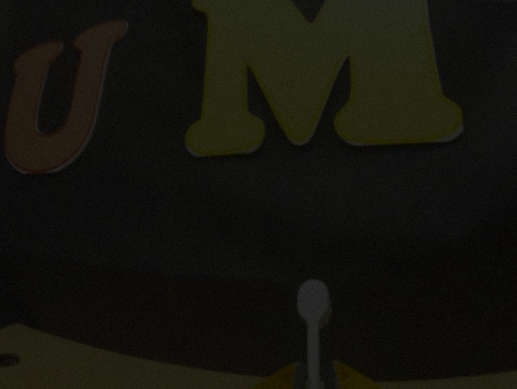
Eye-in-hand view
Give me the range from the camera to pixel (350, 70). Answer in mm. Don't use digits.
Four hundred forty-two millimetres
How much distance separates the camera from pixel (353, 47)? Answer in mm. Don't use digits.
Four hundred forty-one millimetres
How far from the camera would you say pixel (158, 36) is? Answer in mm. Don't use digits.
Five hundred forty-four millimetres
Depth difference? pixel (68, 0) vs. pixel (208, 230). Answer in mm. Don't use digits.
One hundred thirty millimetres
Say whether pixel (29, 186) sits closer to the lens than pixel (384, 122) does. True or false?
False
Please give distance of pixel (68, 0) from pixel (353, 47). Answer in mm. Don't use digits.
Six hundred six millimetres
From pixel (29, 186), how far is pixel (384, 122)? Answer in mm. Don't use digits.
Five hundred ninety millimetres
